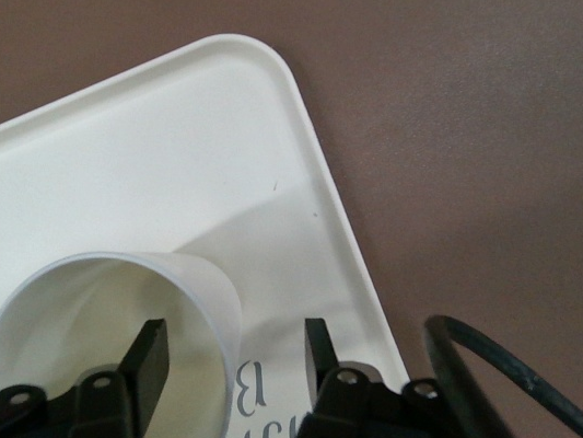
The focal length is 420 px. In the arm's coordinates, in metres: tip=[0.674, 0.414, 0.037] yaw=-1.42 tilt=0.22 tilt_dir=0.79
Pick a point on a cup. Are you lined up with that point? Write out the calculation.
Cup: pixel (73, 313)
Where the gripper would land: (233, 337)
Error right in the image: about -0.062 m
Error up in the image: about 0.009 m
Image right, in the arm's axes = (cos(yaw), sin(yaw)) = (cos(-1.42), sin(-1.42)) = (0.150, -0.989)
Image up, in the arm's axes = (-sin(yaw), cos(yaw)) = (0.989, 0.150)
Move = error right * image right + error up * image up = -0.062 * (0.150, -0.989) + 0.009 * (0.989, 0.150) = (0.000, 0.063) m
Goal = tip + move = (0.674, 0.414) + (0.000, 0.063) = (0.674, 0.477) m
Length of the move = sqrt(0.000^2 + 0.063^2) = 0.063 m
Lined up (within 0.02 m)? 0.063 >= 0.02, so no
